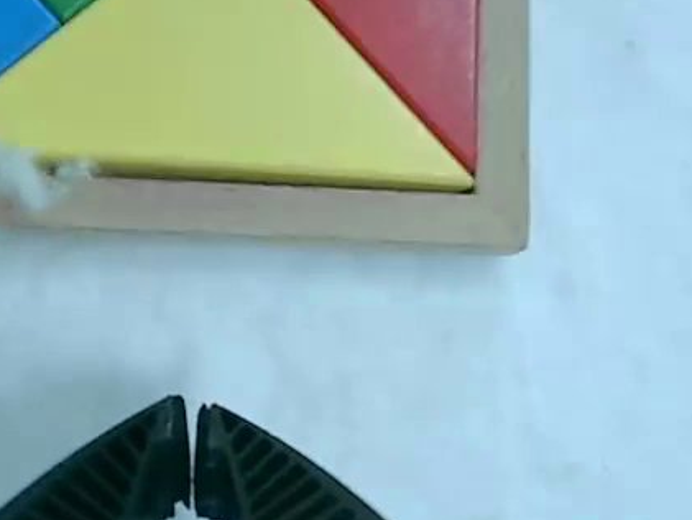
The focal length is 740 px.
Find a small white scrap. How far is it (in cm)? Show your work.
Position in the image: (5, 170)
Opposite edges: (20, 208), (32, 151)
Apparent size = sqrt((32 - 20)**2 + (208 - 151)**2) = 58 px
Actual size ~ 1.0 cm
Distance = focal length * actual size / apparent size = 740 * 1.0 / 58 = 12.8 cm
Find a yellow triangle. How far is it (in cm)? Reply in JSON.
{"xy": [202, 71], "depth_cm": 13.8}
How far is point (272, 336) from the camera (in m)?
0.143
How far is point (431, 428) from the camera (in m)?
0.143
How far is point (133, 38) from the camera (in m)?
0.137
